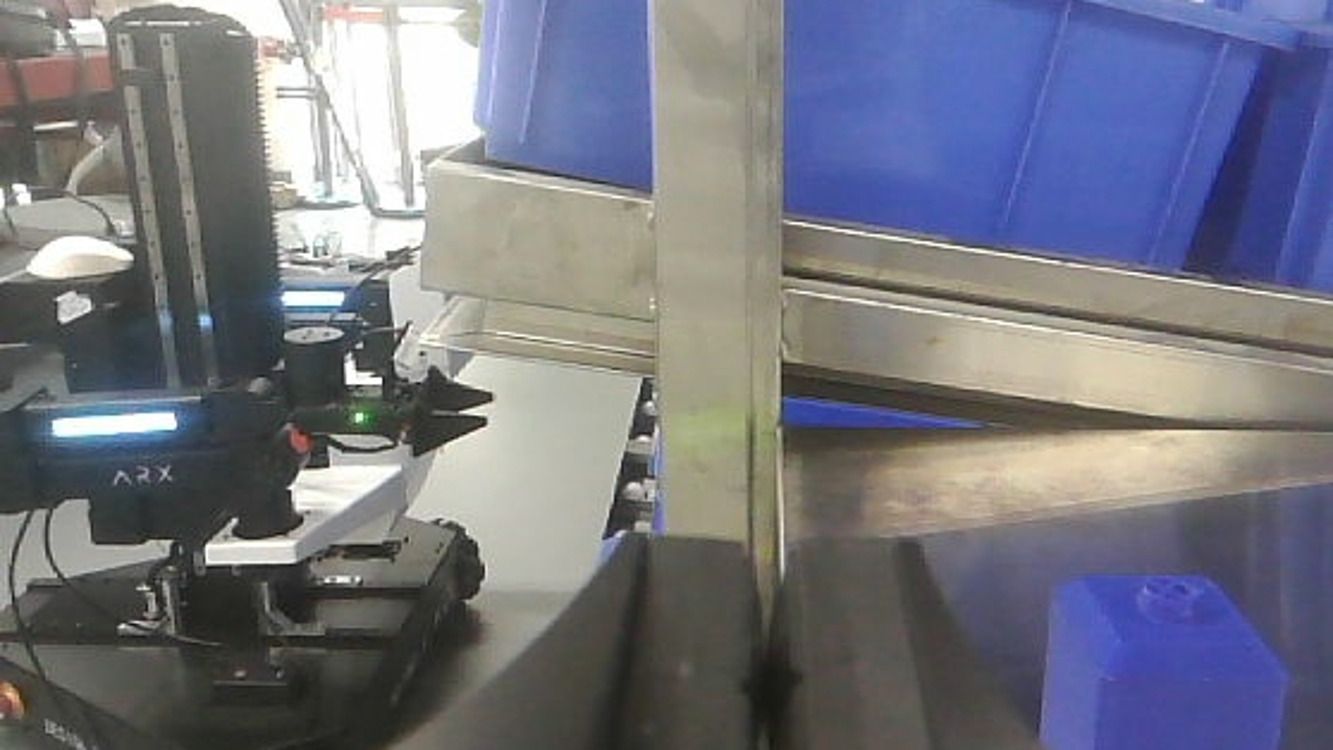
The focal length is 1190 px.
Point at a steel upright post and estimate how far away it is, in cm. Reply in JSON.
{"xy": [717, 177], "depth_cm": 56.8}
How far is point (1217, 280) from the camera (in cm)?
65.8
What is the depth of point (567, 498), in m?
2.274
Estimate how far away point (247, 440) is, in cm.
123.8
